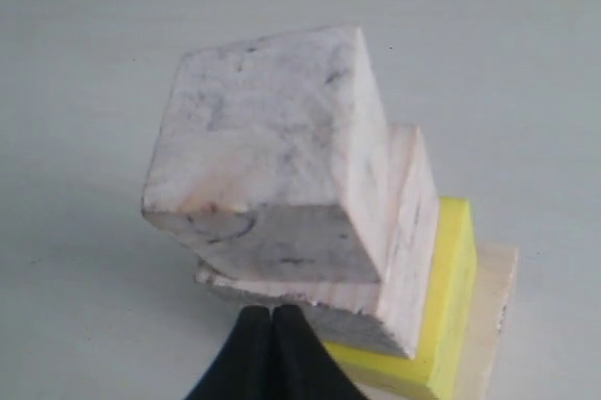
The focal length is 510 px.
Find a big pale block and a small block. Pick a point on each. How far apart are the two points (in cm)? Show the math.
Big pale block: pixel (268, 180), depth: about 9.0 cm
Small block: pixel (423, 378), depth: about 14.9 cm
Offset across the image: about 7.1 cm
Depth offset = 14.9 - 9.0 = 5.9 cm
Total distance = sqrt(offset across the image^2 + depth offset^2) = sqrt(7.1^2 + 5.9^2) = 9.2 cm
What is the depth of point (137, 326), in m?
0.358
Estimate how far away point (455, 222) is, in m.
0.165
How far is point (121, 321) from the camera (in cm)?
36.5
